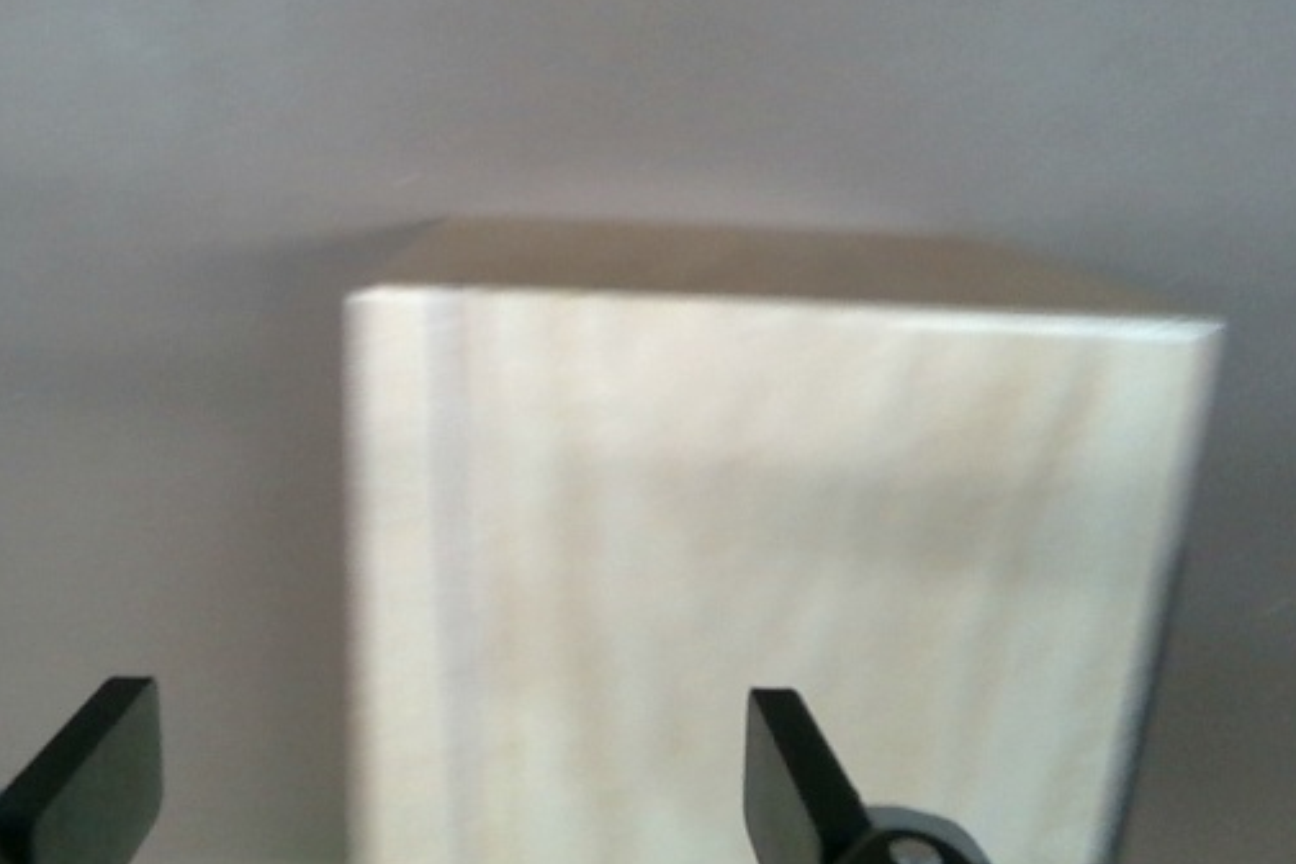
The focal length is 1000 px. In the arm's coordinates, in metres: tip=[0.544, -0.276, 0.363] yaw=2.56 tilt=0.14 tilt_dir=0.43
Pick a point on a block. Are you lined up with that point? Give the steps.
Block: pixel (672, 469)
Spot straight below the gripper: (523, 454)
Offset right in the image ≈ 0.047 m
Offset up in the image ≈ -0.005 m
Image right, in the arm's axes = (cos(yaw), sin(yaw)) = (cos(2.56), sin(2.56)) = (-0.836, 0.549)
Image up, in the arm's axes = (-sin(yaw), cos(yaw)) = (-0.549, -0.836)
Move = offset right × image right + offset up × image up = 0.047 × (-0.836, 0.549) + (-0.005) × (-0.549, -0.836) = (-0.037, 0.030) m
Target = tip + move = (0.544, -0.276) + (-0.037, 0.030) = (0.507, -0.246) m
Distance to move = √((-0.037)² + 0.030²) = 0.048 m
Lined up (within 0.02 m)? 0.048 ≥ 0.02, so no
